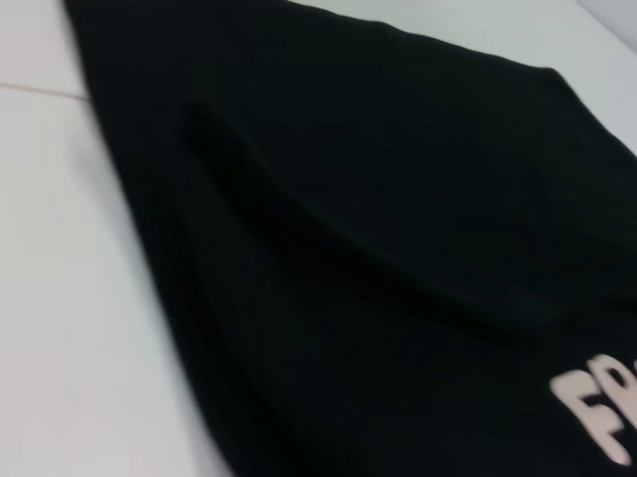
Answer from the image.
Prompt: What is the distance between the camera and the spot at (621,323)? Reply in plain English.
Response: Depth: 37.1 cm.

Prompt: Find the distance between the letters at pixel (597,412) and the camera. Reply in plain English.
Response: About 30.2 cm from the camera.

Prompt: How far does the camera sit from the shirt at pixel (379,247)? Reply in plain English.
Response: Close to 31.9 cm.

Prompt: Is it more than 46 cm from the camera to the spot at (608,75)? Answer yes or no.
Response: Yes

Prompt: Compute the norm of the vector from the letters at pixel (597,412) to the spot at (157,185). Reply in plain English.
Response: About 24.0 cm apart.

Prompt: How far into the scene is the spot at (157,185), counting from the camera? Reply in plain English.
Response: About 28.1 cm from the camera.

